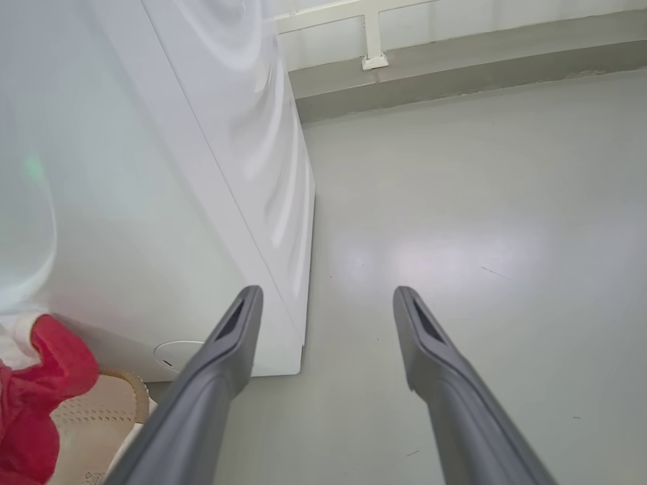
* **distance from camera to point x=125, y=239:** 23.5 cm
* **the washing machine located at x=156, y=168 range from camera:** 19.1 cm
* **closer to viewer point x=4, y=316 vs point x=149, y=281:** Point x=149, y=281
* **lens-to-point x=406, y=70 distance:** 86.6 cm
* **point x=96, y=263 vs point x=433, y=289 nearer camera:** Point x=96, y=263
